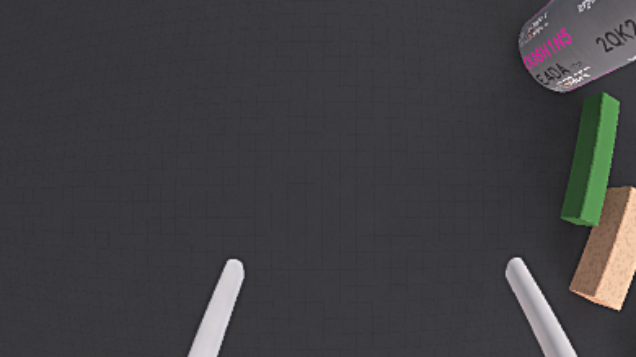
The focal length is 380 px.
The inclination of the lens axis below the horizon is 85 deg.
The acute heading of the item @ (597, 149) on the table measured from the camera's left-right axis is 72 deg.
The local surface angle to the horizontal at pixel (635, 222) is 0 deg.
